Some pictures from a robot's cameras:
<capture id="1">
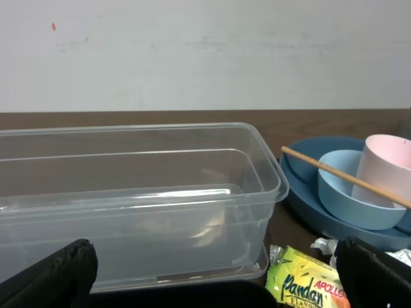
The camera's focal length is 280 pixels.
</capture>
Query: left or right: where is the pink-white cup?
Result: Right
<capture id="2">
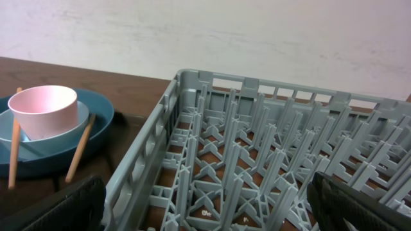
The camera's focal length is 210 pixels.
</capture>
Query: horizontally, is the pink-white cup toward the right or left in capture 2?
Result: Left
